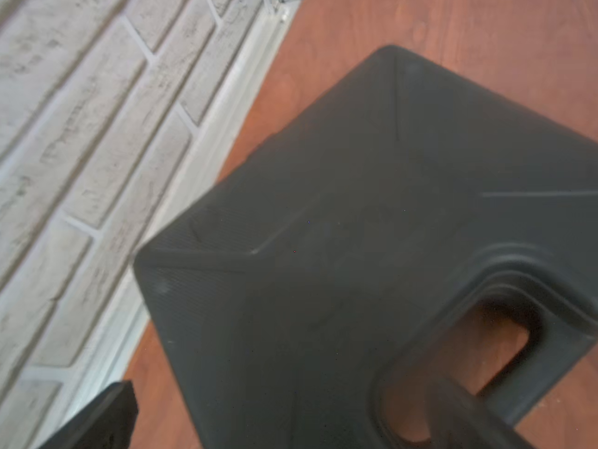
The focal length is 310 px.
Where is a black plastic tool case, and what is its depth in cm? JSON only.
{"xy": [421, 202], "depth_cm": 15.9}
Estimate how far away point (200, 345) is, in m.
0.16
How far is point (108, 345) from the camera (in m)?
0.28
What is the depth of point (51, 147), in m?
0.23
